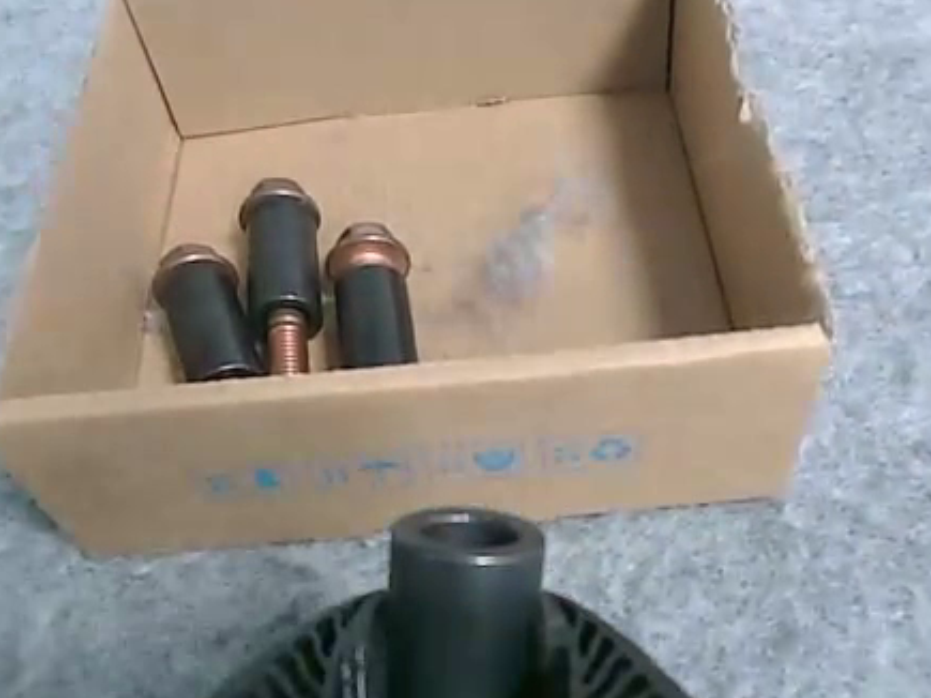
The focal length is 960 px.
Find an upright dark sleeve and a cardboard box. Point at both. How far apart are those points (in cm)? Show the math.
Upright dark sleeve: pixel (461, 639), depth ≈ 11.8 cm
Cardboard box: pixel (401, 457), depth ≈ 18.3 cm
Offset in the image plane ≈ 2.6 cm
Depth offset = 18.3 − 11.8 = 6.5 cm
Total distance = √(offset in the image plane² + depth offset²) = √(2.6² + 6.5²) = 7.0 cm
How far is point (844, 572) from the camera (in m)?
0.19
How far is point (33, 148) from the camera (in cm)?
29.5
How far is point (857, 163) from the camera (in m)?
0.27
